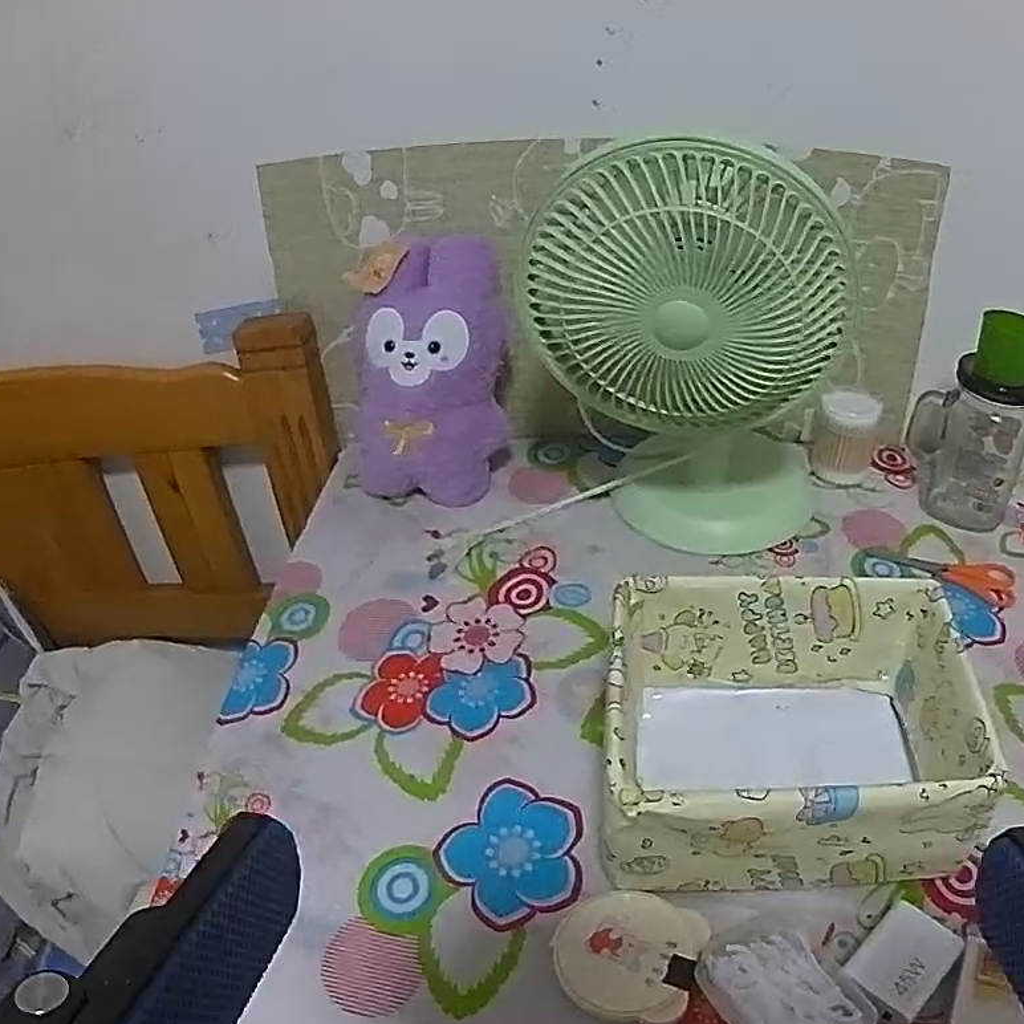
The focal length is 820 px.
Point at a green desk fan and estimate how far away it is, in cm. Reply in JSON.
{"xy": [686, 272], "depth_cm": 44.8}
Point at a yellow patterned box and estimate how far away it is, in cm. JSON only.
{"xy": [781, 632], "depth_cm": 48.8}
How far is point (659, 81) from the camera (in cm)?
55.6
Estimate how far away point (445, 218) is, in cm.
62.9
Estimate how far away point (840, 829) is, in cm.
37.1
